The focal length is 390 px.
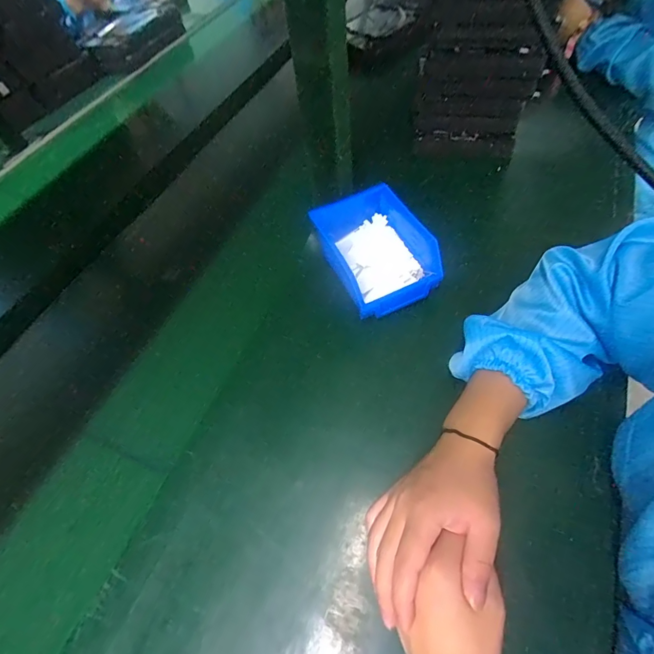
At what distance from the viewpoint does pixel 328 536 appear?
0.347 metres

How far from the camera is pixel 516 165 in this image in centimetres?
71.1

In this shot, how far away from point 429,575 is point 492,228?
78.2cm

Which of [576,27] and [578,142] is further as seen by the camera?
[578,142]

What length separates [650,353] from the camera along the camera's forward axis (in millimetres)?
296

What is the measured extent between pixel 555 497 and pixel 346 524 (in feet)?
0.628

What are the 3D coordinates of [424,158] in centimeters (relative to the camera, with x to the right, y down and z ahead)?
(16.5, -28.7, 66.3)

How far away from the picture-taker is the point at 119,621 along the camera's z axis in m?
0.325

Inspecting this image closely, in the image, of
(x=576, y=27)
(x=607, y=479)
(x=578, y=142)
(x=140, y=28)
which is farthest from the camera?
(x=140, y=28)

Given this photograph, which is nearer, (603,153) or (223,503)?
(223,503)

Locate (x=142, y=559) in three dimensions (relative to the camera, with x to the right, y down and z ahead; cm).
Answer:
(-16.6, 20.9, 35.0)

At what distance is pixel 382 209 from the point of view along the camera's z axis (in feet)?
1.636

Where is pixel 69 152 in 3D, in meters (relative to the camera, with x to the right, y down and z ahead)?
(-0.625, -0.425, 0.948)

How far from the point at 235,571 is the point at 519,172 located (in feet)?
2.563

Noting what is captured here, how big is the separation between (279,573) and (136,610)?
0.404 ft

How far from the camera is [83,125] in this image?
93.9 centimetres

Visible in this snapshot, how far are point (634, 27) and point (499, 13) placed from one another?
26.4 cm

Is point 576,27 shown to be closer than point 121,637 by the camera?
No

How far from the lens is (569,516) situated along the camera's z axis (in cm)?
34.1

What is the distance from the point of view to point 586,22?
2.033ft

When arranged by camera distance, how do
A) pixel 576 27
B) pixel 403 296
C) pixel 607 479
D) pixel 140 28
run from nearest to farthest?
1. pixel 607 479
2. pixel 403 296
3. pixel 576 27
4. pixel 140 28

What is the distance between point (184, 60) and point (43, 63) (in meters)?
0.424

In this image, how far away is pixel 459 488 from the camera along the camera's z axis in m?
0.303
